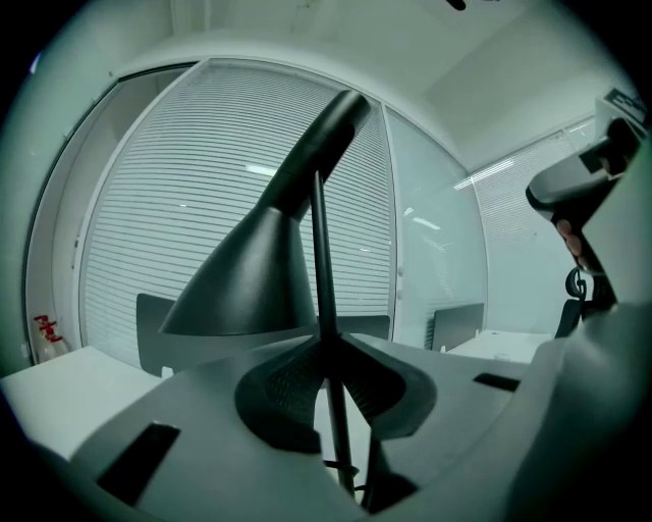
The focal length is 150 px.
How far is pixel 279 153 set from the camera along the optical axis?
47.9 cm

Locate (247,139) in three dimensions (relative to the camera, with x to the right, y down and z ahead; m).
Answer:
(-0.294, -0.442, 0.438)

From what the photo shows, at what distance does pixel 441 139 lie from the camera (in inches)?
40.36

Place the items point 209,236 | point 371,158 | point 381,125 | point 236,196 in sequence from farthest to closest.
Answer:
point 381,125 > point 371,158 > point 236,196 > point 209,236

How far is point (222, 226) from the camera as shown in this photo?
390mm

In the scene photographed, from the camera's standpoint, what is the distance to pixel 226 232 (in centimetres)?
39.3

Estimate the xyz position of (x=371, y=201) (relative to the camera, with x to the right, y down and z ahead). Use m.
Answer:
(0.182, -0.245, 0.605)

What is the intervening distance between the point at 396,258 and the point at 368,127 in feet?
2.408

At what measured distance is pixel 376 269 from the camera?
1.870 feet

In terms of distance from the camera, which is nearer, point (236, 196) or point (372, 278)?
point (236, 196)

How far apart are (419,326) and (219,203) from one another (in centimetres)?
91.5

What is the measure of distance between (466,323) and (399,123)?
1.399 metres

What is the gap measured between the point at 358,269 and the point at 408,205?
0.434 m

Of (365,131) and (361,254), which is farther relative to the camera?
(365,131)

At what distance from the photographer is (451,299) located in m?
0.737

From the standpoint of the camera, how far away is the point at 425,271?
0.663 metres

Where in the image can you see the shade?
(259, 274)

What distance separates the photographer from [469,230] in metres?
0.936
